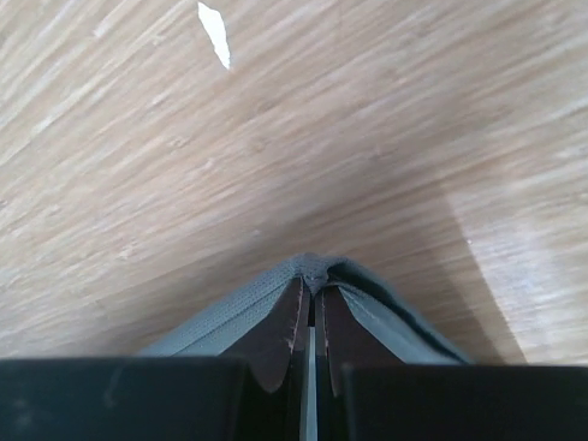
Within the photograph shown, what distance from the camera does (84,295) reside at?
0.331m

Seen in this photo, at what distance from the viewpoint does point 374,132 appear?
0.635 feet

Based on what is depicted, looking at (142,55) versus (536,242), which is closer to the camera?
(536,242)

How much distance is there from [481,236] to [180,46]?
160 millimetres

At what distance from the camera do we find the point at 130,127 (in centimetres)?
25.6

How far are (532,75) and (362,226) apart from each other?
0.297 feet

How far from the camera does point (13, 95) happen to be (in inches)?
11.48

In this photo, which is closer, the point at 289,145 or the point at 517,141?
the point at 517,141

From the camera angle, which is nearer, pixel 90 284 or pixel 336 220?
pixel 336 220

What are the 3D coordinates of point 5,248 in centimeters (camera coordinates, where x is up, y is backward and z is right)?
(-2.1, -35.9, -21.3)

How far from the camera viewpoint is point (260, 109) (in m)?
0.215

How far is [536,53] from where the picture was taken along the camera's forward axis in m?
0.157

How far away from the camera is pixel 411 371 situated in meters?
0.034

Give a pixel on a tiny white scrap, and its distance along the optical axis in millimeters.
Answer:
[213,34], 213 millimeters

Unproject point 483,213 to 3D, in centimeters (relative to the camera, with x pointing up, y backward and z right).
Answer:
(0.3, -18.3, 7.6)

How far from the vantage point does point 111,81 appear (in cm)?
25.1

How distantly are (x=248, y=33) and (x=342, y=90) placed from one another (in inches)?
1.93

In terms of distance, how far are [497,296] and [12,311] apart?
37.1 cm
